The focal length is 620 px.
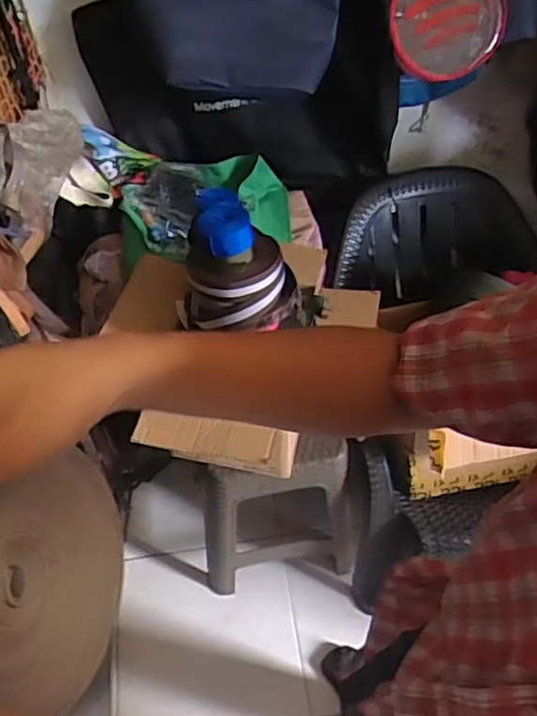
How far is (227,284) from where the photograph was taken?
85.6 centimetres

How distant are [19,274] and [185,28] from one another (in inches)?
19.77

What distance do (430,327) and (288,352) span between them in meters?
0.10

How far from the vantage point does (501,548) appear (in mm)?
341

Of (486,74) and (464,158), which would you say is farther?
(464,158)

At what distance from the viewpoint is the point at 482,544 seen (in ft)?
1.17

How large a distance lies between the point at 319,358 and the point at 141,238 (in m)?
0.99

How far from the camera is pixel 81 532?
30.8 cm

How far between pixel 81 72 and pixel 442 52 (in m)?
0.69

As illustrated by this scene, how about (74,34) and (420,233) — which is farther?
(420,233)

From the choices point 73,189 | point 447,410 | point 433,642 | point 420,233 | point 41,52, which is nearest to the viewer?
point 447,410

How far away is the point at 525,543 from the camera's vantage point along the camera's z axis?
0.33 meters

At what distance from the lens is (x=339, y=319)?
3.564 ft

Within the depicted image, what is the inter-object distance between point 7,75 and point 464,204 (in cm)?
99.0

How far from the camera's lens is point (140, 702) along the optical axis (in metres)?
1.33

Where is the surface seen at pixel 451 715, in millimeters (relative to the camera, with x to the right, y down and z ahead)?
(101, 197, 348)

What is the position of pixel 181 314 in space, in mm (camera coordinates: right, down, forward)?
(-150, -76, 1057)

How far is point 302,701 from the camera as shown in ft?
4.33

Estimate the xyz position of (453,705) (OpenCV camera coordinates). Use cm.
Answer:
(10.2, 19.1, 34.7)

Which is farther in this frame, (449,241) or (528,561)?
(449,241)

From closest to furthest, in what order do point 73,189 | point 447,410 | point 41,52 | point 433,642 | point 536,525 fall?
point 536,525
point 447,410
point 433,642
point 41,52
point 73,189

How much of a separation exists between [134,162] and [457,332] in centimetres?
109.7

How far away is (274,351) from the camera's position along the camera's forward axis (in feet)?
1.16
